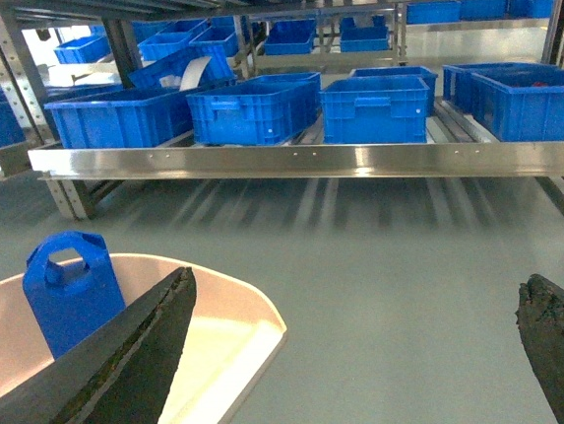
Depth-wise, along the approach, the beige tray lies in front of the fingers by 10.5 cm.
Viewed through the wrist-mounted camera, the beige tray is displaced vertically from the gripper's boresight by 14.4 cm down.
Laterally, the beige tray lies away from the gripper tips by 6.6 cm left.
